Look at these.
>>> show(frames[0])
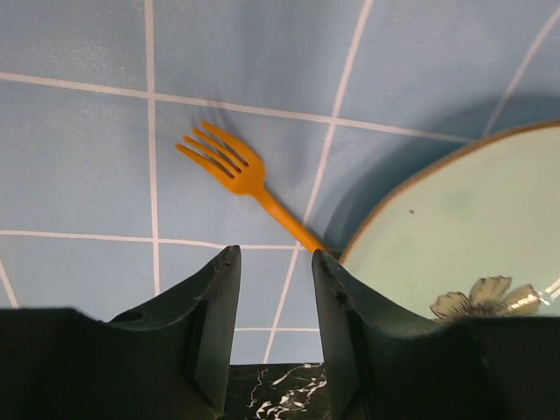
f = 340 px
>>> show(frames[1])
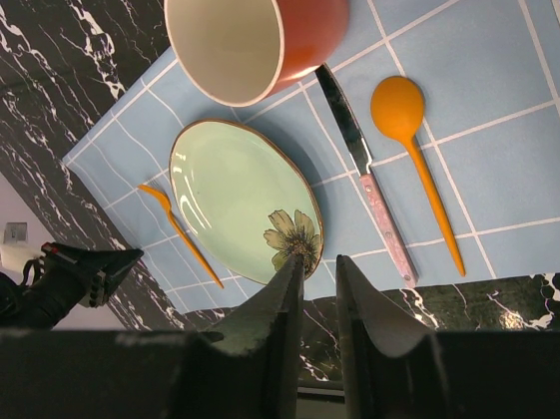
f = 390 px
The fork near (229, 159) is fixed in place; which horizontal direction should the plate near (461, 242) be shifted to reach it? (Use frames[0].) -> Left
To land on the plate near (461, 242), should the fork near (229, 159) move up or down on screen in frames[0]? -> Down
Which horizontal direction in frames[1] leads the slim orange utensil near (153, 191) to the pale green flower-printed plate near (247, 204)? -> Right
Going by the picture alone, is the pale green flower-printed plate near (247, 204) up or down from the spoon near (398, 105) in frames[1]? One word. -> Down
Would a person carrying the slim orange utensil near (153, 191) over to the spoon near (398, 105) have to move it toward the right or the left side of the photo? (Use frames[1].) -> Right
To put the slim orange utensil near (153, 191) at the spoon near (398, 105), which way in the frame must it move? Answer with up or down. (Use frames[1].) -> Up
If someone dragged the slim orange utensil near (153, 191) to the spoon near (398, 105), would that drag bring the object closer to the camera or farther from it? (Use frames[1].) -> Closer
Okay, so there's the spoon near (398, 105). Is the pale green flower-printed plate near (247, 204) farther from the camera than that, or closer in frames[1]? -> Farther
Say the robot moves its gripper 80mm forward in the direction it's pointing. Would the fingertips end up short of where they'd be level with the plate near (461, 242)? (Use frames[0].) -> No
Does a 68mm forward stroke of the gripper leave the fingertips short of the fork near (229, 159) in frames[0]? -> No
